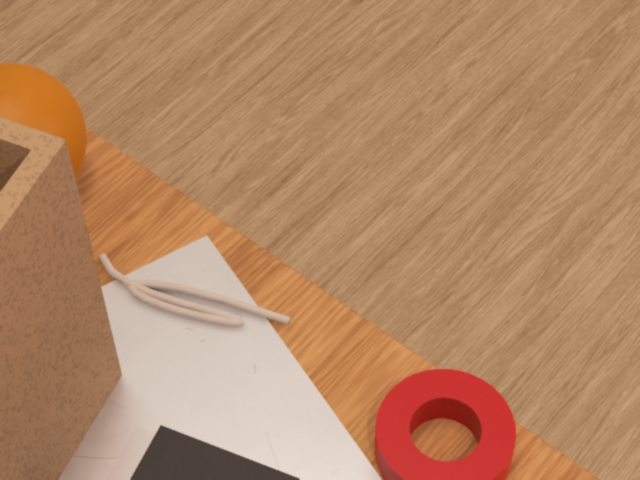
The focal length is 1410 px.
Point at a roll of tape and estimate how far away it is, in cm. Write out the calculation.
Location: (444, 403)
Edges: (375, 424), (515, 424)
Span in the image = 515 - 375 = 140 px
Physical span ≈ 6.2 cm
Depth = focal length * physical span / span in the image = 1410 * 6.2 / 140 = 62.4 cm
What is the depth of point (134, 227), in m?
0.716
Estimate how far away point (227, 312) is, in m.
0.679
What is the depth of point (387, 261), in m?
1.774
